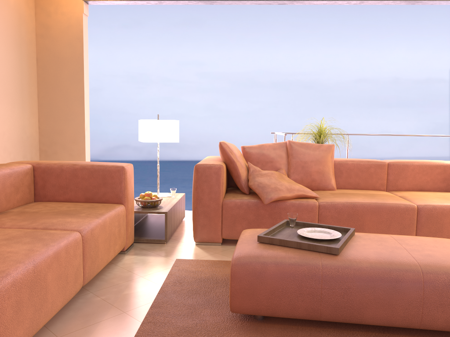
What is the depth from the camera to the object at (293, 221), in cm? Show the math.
Edge pixels: (293, 212), (292, 228)
Real size across the line of sight ~ 9.2 cm
Size in the image = sqrt((293 - 292)**2 + (228 - 212)**2) = 16 px
Focal length ~ 390 px
Distance = focal length * real size / size in the image = 390 * 9.2 / 16 = 224.2 cm
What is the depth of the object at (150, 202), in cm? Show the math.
Edge pixels: (134, 199), (161, 200)
Real size across the line of sight ~ 23.4 cm
Size in the image = sqrt((161 - 134)**2 + (200 - 199)**2) = 27 px
Distance = focal length * real size / size in the image = 390 * 23.4 / 27 = 338.0 cm
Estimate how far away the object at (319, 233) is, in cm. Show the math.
Edge pixels: (297, 231), (341, 235)
Real size across the line of sight ~ 24.8 cm
Size in the image = sqrt((341 - 297)**2 + (235 - 231)**2) = 44 px
Distance = focal length * real size / size in the image = 390 * 24.8 / 44 = 219.8 cm
